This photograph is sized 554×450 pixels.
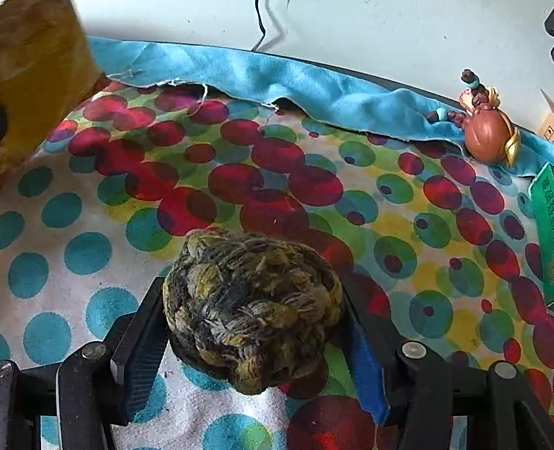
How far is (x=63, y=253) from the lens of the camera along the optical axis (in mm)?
135

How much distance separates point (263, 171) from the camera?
183 millimetres

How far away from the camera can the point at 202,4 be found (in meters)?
0.255

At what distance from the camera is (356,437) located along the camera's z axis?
0.106 m

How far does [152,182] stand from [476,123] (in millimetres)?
222

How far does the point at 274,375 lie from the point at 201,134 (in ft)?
0.507

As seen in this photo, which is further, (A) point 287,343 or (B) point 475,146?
(B) point 475,146

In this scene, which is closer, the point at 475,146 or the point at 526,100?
the point at 475,146

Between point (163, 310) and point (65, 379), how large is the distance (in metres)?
0.039

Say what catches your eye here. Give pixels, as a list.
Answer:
- woven rope ball (252, 310)

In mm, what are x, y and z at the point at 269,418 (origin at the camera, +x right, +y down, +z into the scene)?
(-2, 71, 108)

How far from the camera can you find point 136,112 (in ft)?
0.669

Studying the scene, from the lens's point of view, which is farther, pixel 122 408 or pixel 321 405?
pixel 321 405

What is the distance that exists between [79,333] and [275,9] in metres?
0.287

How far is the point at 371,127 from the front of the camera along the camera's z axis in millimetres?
216

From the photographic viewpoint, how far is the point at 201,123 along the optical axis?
20.4cm

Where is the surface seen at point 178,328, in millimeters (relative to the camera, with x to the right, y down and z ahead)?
(-26, 29, 85)

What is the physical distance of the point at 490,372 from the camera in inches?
2.72
